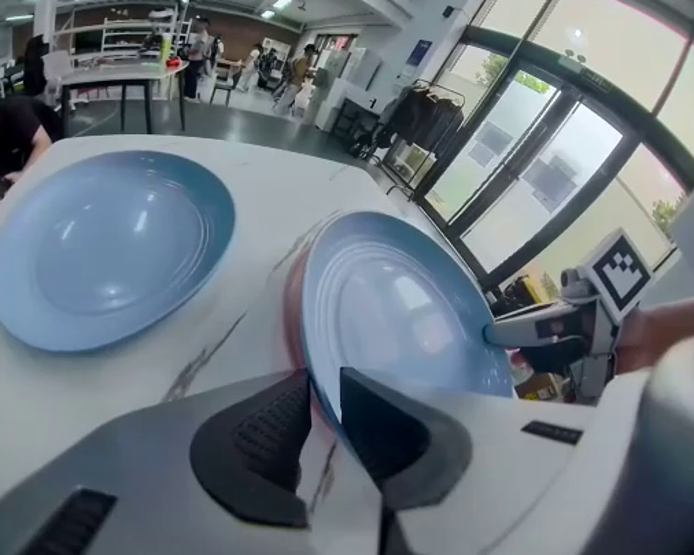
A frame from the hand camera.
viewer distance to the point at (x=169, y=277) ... 0.14 m
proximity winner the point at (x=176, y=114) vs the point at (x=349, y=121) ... the point at (x=176, y=114)
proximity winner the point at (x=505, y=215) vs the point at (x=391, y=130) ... the point at (x=505, y=215)
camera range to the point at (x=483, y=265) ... 2.34 m
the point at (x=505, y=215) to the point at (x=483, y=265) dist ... 0.64 m
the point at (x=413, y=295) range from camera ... 0.22 m
